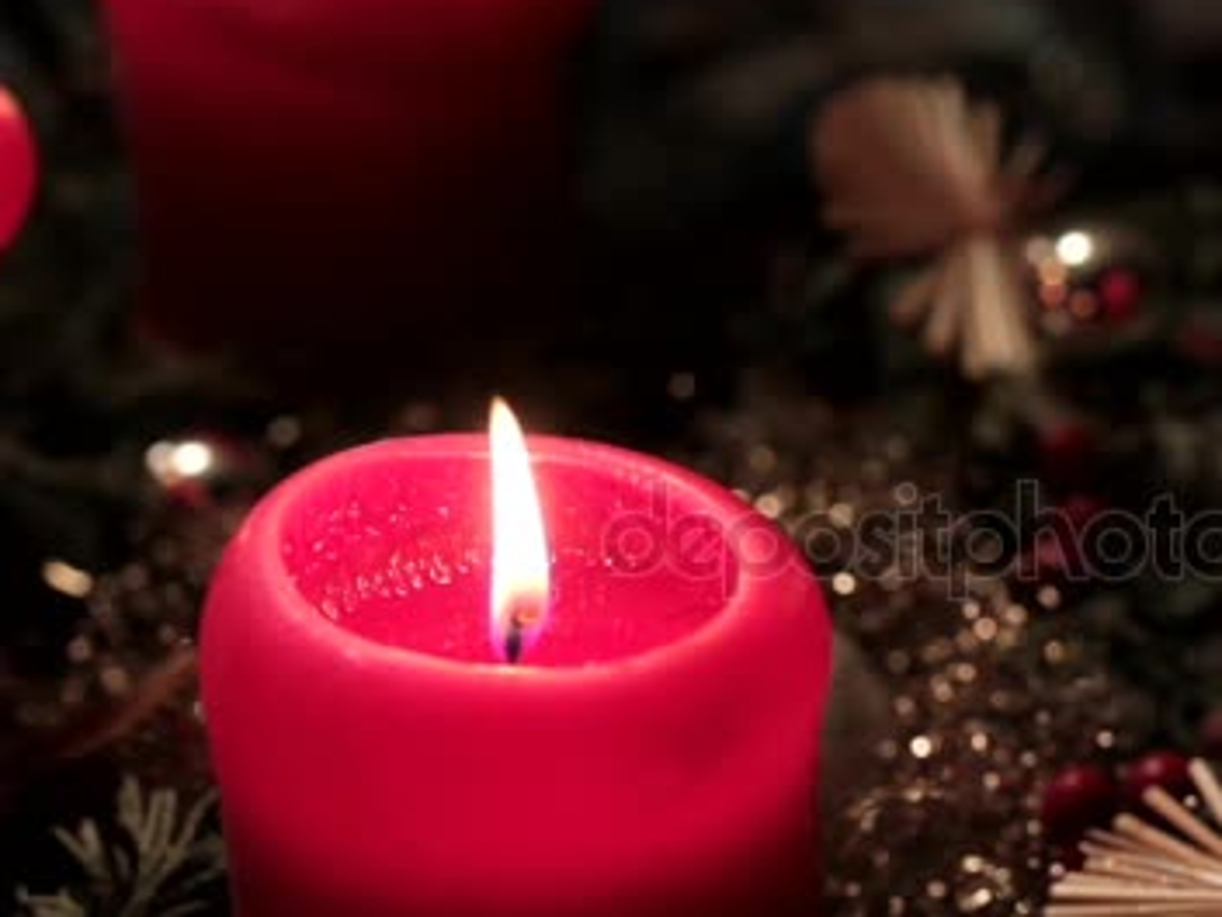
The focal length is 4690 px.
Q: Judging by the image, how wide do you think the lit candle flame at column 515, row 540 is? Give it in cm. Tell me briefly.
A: That'd be about 0.6 centimetres.
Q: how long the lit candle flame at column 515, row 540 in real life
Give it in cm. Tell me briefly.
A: I'd put the lit candle flame at column 515, row 540 at 2.8 centimetres.
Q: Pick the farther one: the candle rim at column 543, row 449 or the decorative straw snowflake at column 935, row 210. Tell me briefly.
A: The decorative straw snowflake is the more distant one.
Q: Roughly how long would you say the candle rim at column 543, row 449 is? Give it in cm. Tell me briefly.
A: Approximately 6.3 centimetres.
